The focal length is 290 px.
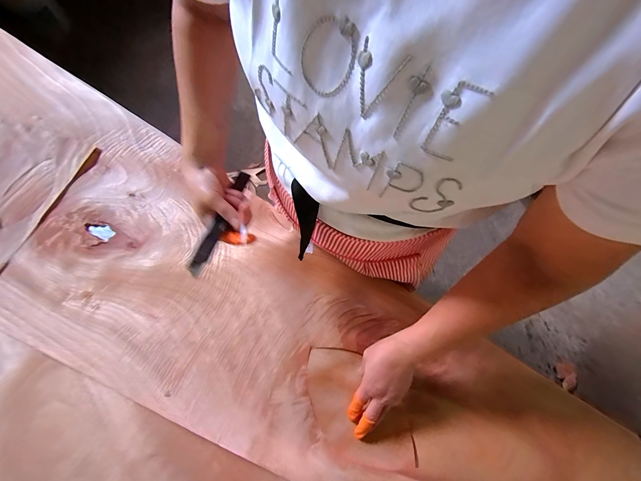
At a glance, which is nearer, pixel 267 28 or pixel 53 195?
pixel 267 28

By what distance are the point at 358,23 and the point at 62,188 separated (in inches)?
27.80

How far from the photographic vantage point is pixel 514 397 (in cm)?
47.4

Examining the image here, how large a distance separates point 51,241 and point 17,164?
220mm

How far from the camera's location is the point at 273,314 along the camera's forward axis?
505mm

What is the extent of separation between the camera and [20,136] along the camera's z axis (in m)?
0.641

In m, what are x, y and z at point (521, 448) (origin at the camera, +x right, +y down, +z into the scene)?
(0.305, 0.316, 0.443)

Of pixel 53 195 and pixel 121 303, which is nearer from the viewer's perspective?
pixel 121 303

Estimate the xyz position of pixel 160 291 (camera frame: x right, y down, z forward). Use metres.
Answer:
(-0.287, 0.091, 0.523)

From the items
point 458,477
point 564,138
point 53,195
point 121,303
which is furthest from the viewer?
point 53,195

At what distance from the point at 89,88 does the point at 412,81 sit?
89.3 centimetres

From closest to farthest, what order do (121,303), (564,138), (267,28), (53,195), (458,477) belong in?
(564,138)
(267,28)
(458,477)
(121,303)
(53,195)

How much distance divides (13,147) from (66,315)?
0.432m

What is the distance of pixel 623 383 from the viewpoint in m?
1.279

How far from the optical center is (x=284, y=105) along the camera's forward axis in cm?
22.6

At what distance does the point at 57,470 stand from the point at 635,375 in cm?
199.7

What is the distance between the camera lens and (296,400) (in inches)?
18.02

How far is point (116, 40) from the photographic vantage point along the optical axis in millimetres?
701

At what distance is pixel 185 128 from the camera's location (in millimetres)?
395

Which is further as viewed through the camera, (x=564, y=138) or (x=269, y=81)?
(x=269, y=81)

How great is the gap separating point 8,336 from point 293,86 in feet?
2.191

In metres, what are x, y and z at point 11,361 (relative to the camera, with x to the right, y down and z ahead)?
(-0.530, 0.208, 0.499)

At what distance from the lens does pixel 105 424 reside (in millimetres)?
459
